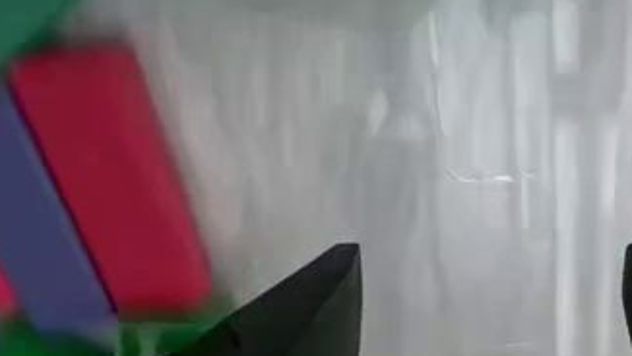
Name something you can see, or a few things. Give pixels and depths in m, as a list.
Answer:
- blocks (31, 113): 0.162 m

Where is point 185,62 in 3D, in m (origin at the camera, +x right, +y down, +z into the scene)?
(-0.032, -0.029, 0.168)

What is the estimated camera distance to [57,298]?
7.51 inches

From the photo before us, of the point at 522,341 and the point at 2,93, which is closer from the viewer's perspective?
the point at 2,93

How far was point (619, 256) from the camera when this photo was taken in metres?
0.183

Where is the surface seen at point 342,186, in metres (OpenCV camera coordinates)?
(0.008, 0.002, 0.181)

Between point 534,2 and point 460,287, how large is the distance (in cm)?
9.1

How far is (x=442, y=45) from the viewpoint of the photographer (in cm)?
15.8

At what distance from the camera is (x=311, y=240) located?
0.191 meters

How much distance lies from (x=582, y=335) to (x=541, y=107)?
0.086 meters

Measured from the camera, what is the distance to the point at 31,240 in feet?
0.594

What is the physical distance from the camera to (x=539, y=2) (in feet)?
0.490

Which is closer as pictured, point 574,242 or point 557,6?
point 557,6

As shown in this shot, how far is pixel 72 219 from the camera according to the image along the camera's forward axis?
17.8cm

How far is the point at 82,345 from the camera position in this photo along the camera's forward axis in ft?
0.698

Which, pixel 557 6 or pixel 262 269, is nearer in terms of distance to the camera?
pixel 557 6

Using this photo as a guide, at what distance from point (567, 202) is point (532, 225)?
0.012 m

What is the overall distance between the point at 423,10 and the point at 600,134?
2.38 inches
